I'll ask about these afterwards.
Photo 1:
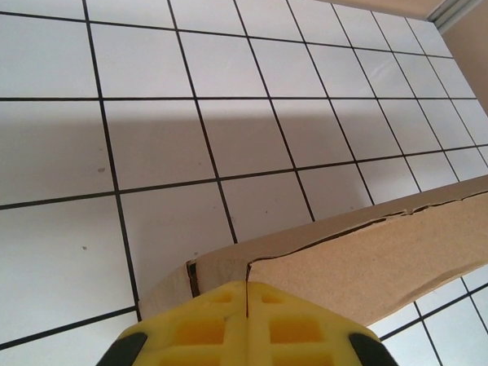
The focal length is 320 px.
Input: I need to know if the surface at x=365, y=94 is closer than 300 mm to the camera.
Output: no
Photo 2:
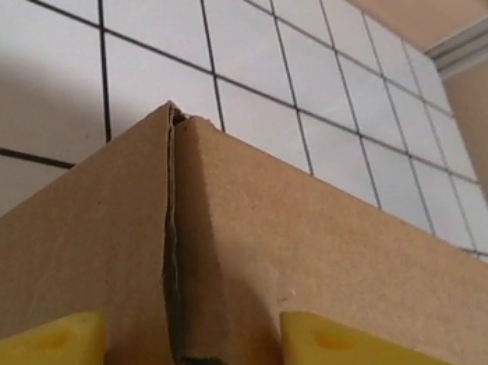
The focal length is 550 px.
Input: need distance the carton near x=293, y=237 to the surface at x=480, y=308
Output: That's roughly 89 mm.
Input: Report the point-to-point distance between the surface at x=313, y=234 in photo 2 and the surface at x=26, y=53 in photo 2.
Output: Roughly 221 mm in a straight line.
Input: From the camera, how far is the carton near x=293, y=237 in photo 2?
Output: Roughly 116 mm from the viewpoint.
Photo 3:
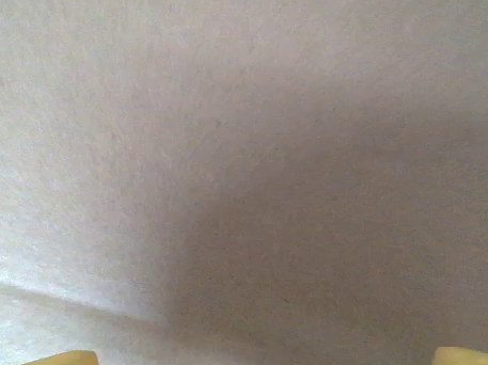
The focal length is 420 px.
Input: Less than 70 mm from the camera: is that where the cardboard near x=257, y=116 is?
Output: no
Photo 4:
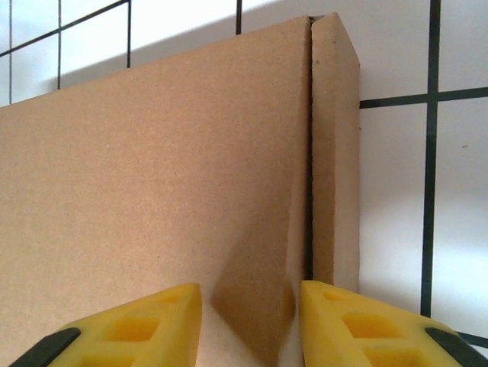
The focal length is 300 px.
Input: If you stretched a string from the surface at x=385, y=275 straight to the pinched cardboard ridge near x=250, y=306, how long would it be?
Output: roughly 78 mm
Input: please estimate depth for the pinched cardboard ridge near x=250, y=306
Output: 91 mm from the camera.
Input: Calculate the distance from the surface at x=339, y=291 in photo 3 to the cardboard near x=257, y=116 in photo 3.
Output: Best guess: 53 mm.
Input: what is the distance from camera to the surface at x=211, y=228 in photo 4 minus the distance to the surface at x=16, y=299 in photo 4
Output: Something like -59 mm.
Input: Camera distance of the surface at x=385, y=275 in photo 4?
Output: The camera is 137 mm from the surface at x=385, y=275 in photo 4.
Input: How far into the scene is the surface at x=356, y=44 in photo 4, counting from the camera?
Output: Roughly 144 mm from the viewpoint.
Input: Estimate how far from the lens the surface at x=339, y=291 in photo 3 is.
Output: Depth: 111 mm.
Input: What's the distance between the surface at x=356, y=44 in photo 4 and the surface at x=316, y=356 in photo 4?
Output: approx 136 mm
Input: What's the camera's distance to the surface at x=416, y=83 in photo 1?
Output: The surface at x=416, y=83 in photo 1 sits about 570 mm away.
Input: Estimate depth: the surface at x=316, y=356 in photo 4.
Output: About 72 mm from the camera.
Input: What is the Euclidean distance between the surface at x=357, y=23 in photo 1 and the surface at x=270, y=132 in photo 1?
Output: They're about 330 mm apart.
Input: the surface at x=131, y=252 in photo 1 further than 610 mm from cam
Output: no
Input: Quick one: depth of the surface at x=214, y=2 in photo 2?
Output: 441 mm or so.
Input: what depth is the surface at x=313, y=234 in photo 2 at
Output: The camera is 122 mm from the surface at x=313, y=234 in photo 2.
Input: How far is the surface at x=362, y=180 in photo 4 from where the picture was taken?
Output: It's about 142 mm away.
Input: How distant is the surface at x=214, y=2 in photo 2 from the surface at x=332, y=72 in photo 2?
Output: I get 167 mm.
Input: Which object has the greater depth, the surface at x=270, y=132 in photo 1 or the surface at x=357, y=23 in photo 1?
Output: That's the surface at x=357, y=23 in photo 1.
